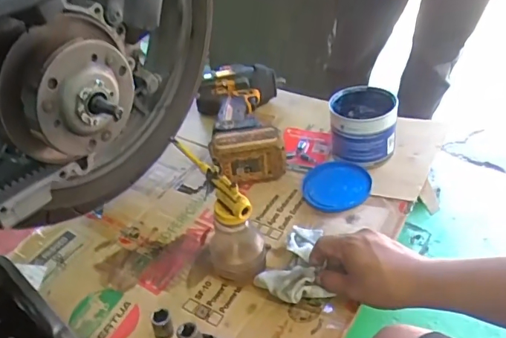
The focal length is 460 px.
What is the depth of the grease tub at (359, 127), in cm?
72.7
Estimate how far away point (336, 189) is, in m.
0.69
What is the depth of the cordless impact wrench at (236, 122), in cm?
79.2
